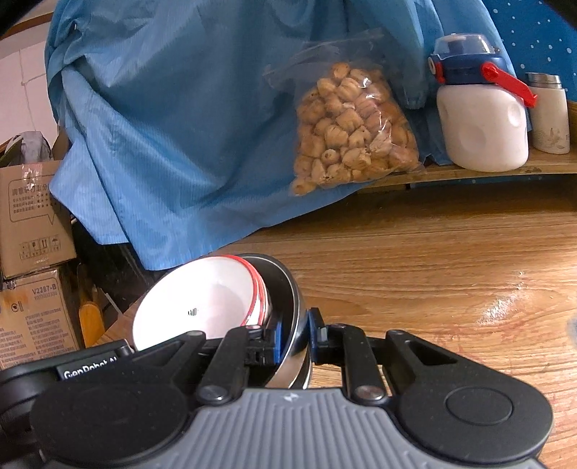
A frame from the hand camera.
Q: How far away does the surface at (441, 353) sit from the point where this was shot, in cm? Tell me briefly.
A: The camera sees the surface at (441, 353) at a depth of 7.0 centimeters.
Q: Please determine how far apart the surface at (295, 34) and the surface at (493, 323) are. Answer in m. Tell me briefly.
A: The distance separating the surface at (295, 34) and the surface at (493, 323) is roughly 0.428 meters.
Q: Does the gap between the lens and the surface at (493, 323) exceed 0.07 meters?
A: yes
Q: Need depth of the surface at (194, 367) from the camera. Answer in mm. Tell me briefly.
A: The z-distance from the camera to the surface at (194, 367) is 74 millimeters.
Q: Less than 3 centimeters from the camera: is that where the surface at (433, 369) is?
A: no
